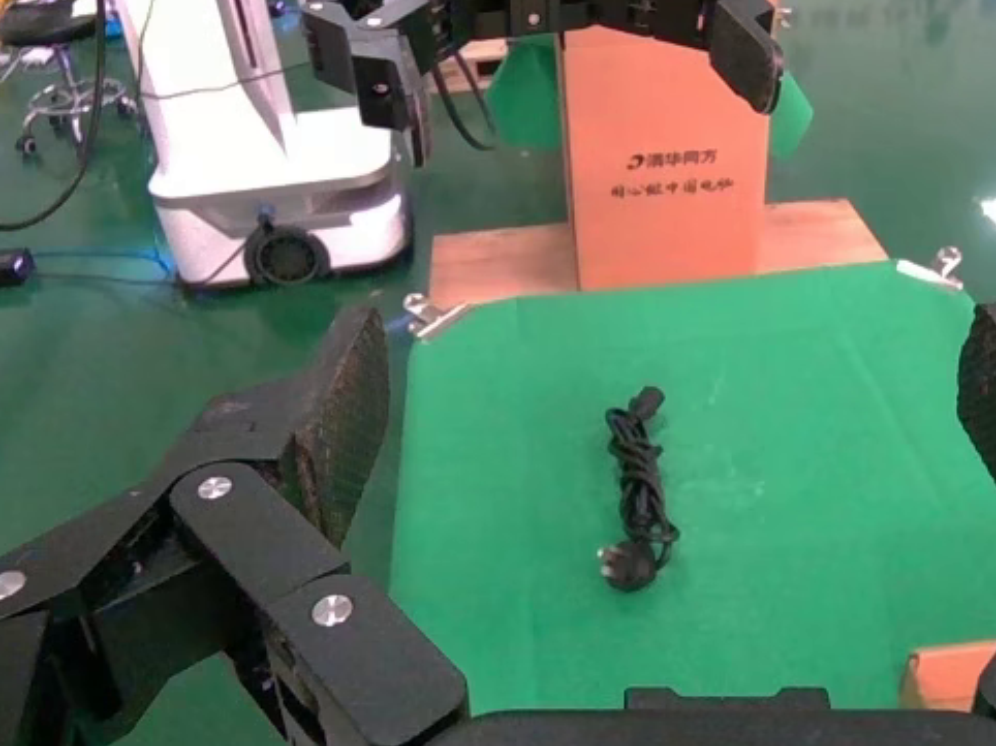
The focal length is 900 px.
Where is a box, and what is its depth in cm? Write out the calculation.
Pixel: (668, 139)
Edges: (565, 160), (765, 152)
Size in pixels = √((765 − 565)² + (160 − 152)²) = 200 px
True size ≈ 40.0 cm
Depth = focal length × true size / size in pixels = 900 × 40.0 / 200 = 180.0 cm
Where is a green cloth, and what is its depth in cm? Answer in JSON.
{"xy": [850, 558], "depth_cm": 69.7}
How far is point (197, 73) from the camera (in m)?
1.96
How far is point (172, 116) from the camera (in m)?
2.03
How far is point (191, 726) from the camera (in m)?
1.24
